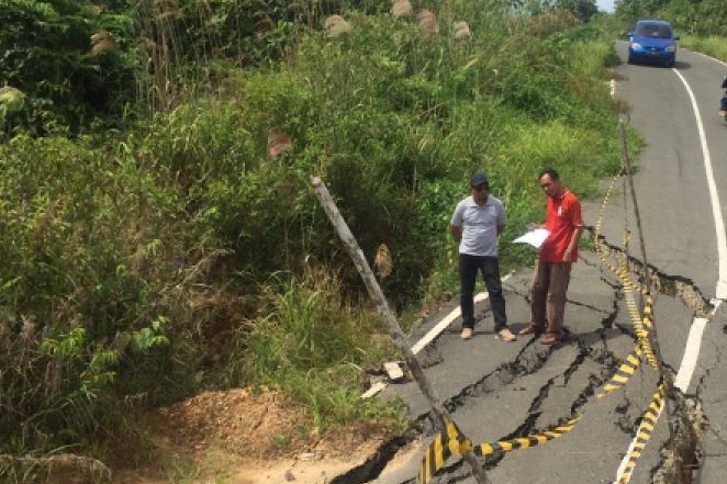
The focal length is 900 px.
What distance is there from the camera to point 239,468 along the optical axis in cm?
633

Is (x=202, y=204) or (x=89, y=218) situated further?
(x=202, y=204)

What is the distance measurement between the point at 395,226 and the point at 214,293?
287 cm

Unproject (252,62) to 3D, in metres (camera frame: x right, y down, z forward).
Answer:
(-1.53, -2.50, 12.62)

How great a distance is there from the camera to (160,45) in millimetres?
11387

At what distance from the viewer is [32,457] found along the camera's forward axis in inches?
225

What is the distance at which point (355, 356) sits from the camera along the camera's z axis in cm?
799

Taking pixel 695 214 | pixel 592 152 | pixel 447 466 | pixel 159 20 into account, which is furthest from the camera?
pixel 592 152

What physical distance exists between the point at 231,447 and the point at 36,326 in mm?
1560

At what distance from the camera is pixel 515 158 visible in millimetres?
13918

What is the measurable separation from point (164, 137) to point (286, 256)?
64.9 inches

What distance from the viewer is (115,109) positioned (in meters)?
10.7

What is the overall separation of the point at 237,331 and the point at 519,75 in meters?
11.4

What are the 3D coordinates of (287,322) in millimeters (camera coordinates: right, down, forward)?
(-661, 703, 7993)

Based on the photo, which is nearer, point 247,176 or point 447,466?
point 447,466

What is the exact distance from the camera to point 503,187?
12.5 m

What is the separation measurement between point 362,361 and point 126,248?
2239 millimetres

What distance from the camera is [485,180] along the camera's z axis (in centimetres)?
832

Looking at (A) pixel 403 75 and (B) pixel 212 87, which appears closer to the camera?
(B) pixel 212 87

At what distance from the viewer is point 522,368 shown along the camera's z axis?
777cm

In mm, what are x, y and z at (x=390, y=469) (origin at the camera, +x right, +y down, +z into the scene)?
(193, 1582, 6281)

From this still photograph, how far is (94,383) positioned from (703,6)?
51.3 m

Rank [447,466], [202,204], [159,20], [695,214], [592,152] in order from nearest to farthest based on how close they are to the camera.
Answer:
[447,466] < [202,204] < [159,20] < [695,214] < [592,152]
